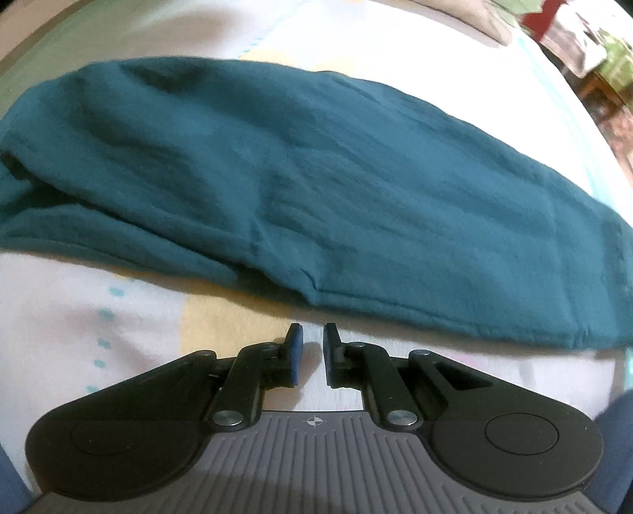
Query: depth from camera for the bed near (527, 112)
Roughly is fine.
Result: Roughly 14 inches.
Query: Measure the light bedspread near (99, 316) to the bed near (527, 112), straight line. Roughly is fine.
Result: Roughly 25 inches.
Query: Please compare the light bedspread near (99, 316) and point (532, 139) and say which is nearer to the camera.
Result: The light bedspread near (99, 316).
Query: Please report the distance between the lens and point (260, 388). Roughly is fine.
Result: Roughly 3 inches.
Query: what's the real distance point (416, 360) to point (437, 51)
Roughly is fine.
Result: Roughly 20 inches.
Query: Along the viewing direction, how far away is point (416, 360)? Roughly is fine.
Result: Roughly 3 inches.
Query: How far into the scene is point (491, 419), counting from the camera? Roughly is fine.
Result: Roughly 2 inches.
